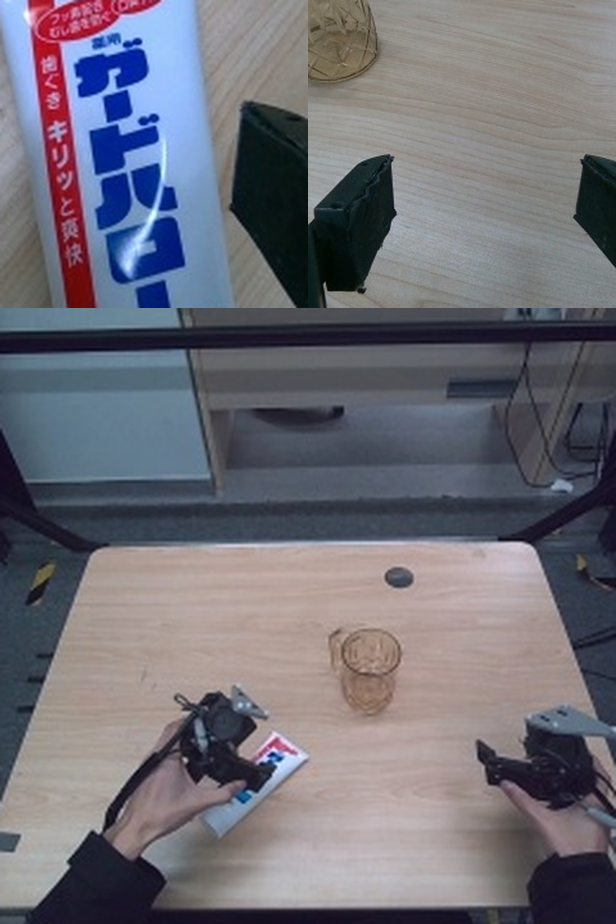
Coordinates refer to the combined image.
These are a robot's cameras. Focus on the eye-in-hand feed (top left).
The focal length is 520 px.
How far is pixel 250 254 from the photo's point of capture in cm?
15.8

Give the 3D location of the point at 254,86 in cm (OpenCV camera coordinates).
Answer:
(2.9, -2.1, 16.4)

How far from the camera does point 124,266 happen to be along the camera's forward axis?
0.12 meters

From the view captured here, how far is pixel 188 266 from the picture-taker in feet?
0.41

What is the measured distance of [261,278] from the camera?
158mm

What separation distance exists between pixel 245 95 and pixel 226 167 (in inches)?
0.88

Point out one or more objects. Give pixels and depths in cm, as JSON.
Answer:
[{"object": "white toothpaste tube", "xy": [117, 181], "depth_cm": 12.9}]

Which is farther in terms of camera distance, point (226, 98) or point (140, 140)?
point (226, 98)

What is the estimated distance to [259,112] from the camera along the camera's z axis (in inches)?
3.82

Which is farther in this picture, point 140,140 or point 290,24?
point 290,24

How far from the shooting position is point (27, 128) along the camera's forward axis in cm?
13.4

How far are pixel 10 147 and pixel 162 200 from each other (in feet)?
0.16

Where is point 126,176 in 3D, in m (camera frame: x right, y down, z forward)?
(-0.007, 0.005, 0.130)

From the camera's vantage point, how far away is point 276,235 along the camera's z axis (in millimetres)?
94

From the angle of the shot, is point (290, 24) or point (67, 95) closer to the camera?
point (67, 95)

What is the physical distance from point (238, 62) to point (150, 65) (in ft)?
0.11

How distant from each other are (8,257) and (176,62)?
72 mm

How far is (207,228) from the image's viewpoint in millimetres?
132
